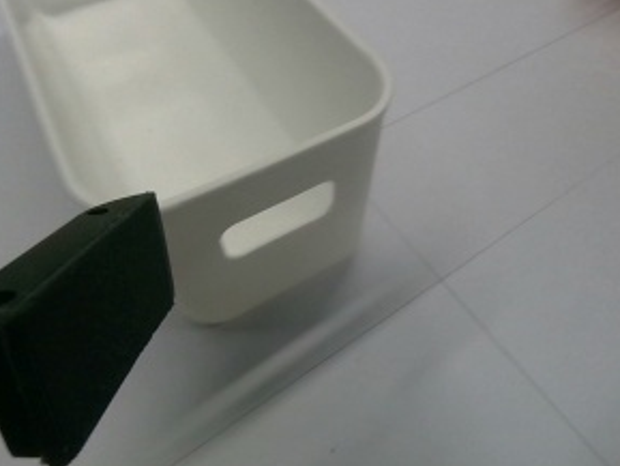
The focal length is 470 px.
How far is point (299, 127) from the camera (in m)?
0.236
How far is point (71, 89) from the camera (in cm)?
26.4
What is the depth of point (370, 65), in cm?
15.0
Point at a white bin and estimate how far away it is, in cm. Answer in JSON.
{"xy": [211, 93], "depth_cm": 26.8}
